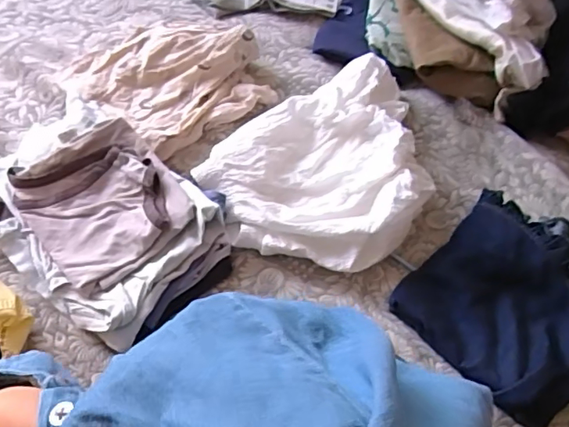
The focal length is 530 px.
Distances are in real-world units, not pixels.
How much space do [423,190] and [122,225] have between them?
1.102 ft

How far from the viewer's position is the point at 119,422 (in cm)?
20.5

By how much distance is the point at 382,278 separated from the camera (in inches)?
23.75

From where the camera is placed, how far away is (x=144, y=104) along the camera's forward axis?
703mm

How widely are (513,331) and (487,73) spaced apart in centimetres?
34.3

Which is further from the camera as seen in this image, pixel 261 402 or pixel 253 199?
pixel 253 199

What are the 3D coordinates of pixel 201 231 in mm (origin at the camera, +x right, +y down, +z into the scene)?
(-89, 19, 573)

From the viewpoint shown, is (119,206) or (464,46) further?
(464,46)

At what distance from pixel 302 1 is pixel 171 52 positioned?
0.250 m

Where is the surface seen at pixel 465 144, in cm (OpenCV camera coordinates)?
(24.5, -9.4, 72.2)

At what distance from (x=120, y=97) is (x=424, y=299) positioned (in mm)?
460

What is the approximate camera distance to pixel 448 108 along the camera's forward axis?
2.460 ft

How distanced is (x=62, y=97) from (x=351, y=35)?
0.426 m

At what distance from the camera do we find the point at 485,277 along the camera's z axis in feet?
1.938

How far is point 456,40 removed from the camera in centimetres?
72.2

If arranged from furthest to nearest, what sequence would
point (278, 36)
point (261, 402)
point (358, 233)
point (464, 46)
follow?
point (278, 36) > point (464, 46) > point (358, 233) > point (261, 402)

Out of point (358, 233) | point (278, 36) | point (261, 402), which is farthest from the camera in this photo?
point (278, 36)

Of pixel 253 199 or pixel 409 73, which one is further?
pixel 409 73

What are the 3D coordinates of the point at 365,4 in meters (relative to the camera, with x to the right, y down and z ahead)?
(0.128, -0.330, 0.842)

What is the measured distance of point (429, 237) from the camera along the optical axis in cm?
64.1

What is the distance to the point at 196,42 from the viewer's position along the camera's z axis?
0.734 metres

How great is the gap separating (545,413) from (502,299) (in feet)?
0.391

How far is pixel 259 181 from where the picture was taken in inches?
24.20
